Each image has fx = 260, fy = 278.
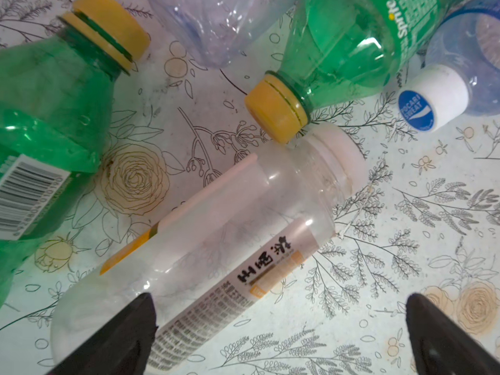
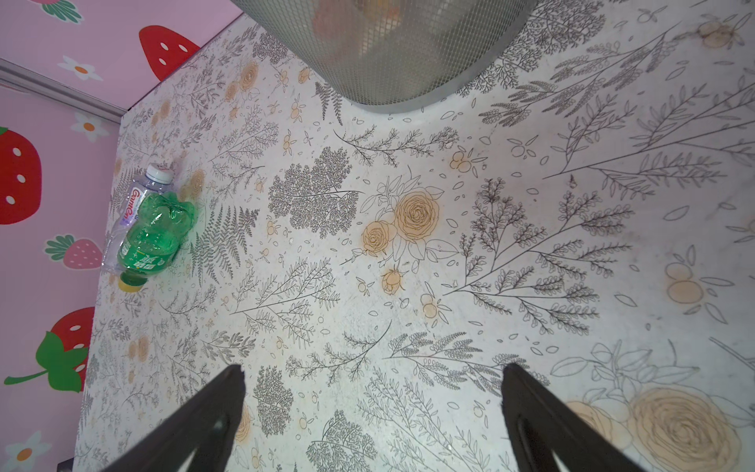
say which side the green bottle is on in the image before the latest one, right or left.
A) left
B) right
B
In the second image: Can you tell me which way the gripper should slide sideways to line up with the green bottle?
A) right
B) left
B
